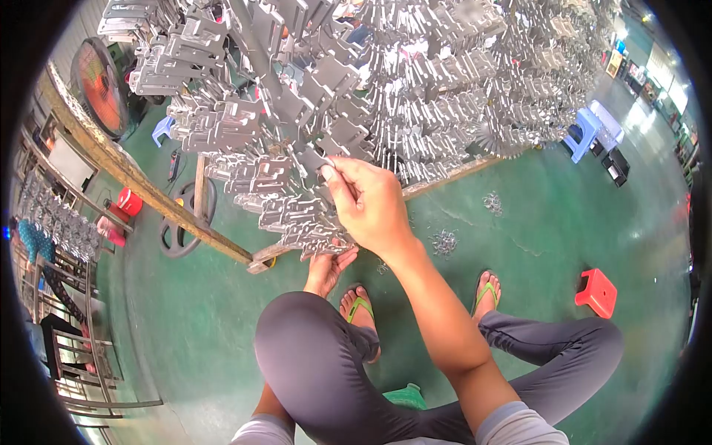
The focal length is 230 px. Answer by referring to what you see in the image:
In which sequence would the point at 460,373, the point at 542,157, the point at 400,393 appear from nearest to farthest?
the point at 460,373 < the point at 400,393 < the point at 542,157

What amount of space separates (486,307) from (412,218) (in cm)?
43.5

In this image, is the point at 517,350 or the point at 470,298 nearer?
the point at 517,350

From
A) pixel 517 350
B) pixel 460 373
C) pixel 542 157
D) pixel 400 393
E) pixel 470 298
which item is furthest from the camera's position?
pixel 542 157

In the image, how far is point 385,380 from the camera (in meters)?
0.61

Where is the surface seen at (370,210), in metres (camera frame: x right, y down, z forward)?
(0.012, -0.010, 0.239)

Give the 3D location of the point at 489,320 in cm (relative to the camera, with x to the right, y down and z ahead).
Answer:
(37.7, 29.0, 53.7)

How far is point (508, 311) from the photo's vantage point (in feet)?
2.13

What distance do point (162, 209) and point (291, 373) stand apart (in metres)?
0.39

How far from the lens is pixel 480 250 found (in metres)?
0.78

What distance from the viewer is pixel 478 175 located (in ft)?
3.00

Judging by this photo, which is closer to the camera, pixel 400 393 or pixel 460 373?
pixel 460 373

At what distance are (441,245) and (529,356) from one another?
517 millimetres

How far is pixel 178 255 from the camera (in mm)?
884

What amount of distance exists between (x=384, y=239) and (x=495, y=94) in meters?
0.51

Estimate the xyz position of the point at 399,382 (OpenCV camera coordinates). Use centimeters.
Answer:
(12.9, 53.2, 60.0)

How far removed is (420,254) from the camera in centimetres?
27.6

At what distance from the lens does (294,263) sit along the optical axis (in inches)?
32.37

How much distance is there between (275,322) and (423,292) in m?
0.18

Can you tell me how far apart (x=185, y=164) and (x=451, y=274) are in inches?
70.14

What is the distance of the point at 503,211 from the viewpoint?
33.01 inches

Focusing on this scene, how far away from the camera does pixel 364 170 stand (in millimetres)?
240

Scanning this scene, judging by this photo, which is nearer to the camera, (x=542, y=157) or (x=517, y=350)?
(x=517, y=350)
